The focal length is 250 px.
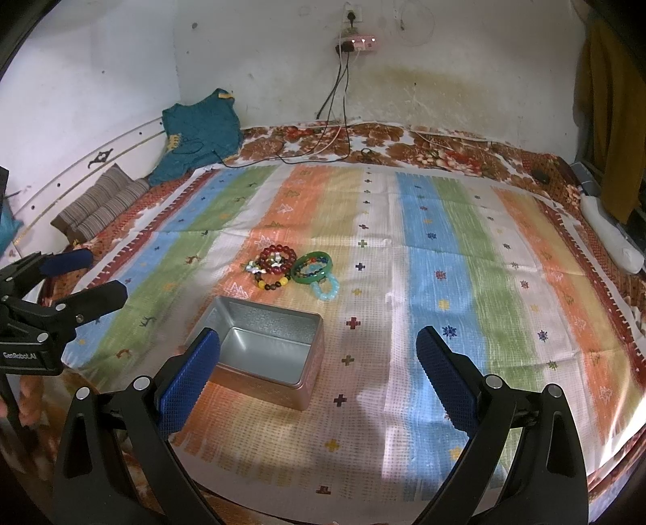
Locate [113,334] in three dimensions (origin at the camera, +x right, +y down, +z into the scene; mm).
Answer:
(-357, 120, 300)

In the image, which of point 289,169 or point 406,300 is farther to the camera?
point 289,169

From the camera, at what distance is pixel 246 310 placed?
29.7 cm

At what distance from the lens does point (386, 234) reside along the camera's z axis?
477 millimetres

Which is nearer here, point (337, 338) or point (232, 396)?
point (232, 396)

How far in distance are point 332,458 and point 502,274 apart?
1.370ft

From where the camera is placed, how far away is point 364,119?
0.954 meters

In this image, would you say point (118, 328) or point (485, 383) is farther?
point (118, 328)

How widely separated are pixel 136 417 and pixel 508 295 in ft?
1.591

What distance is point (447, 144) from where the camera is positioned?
0.812m

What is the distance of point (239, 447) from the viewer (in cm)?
19.6

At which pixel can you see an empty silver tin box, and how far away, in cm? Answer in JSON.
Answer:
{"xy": [265, 349], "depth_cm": 30.1}

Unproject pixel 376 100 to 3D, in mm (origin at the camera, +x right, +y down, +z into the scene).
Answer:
(233, -701, 885)

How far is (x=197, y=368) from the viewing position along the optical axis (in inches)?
3.32

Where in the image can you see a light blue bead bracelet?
(326,289)

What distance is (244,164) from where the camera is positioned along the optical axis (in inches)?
32.87

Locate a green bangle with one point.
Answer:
[313,269]

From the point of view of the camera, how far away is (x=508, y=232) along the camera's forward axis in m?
0.478

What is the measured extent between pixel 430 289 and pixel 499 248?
228mm

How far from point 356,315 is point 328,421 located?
0.156 metres
